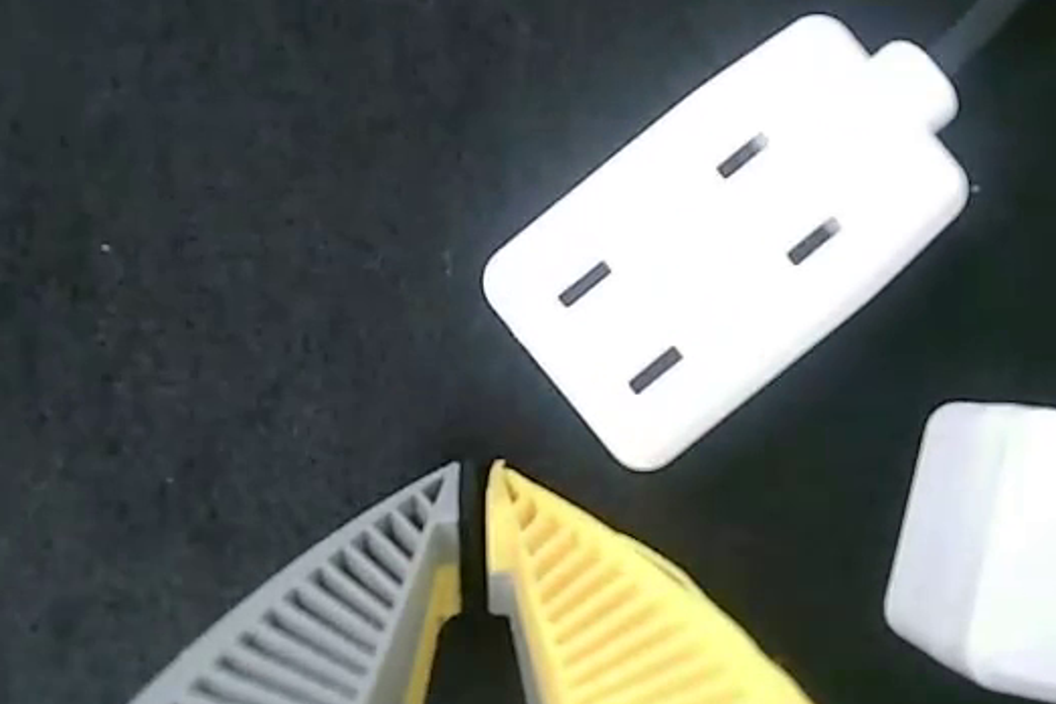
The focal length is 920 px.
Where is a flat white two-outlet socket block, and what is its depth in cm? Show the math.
Position in the image: (733, 264)
Opposite edges: (552, 381), (937, 69)
Span in pixels = sqrt((937 - 552)**2 + (381 - 69)**2) = 496 px
Actual span ~ 5.5 cm
Distance = focal length * actual span / span in pixels = 920 * 5.5 / 496 = 10.2 cm
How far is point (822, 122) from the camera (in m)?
0.098
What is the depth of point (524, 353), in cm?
12.0
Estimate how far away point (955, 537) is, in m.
0.103
